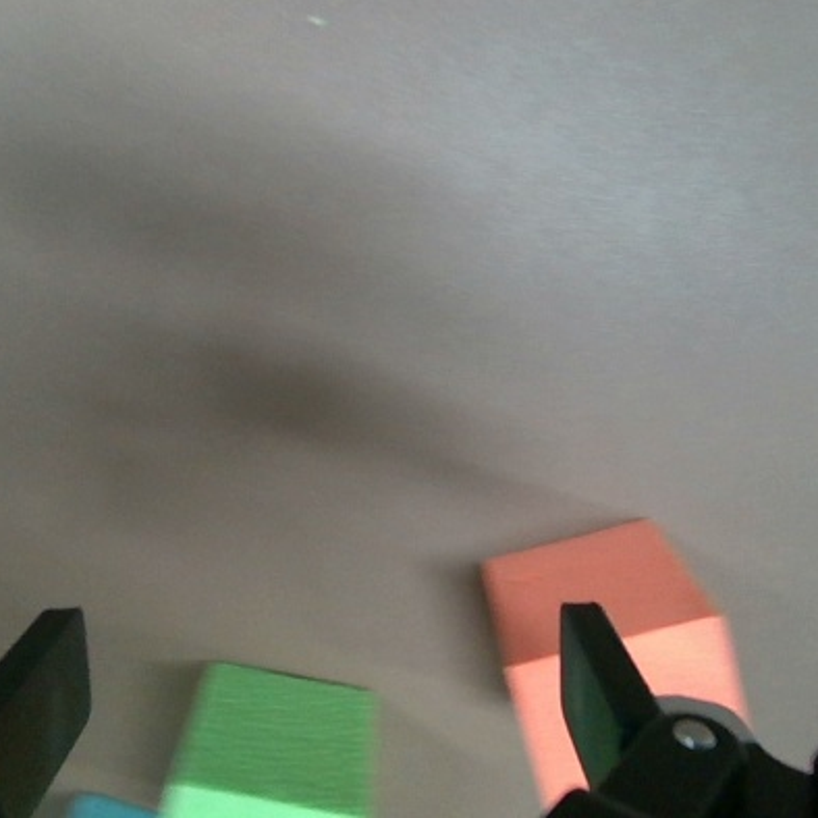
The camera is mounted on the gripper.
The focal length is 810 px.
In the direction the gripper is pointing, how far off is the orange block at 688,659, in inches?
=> Around 1.5 in forward.
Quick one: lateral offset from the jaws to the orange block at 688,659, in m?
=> It comes to 0.091 m to the right.
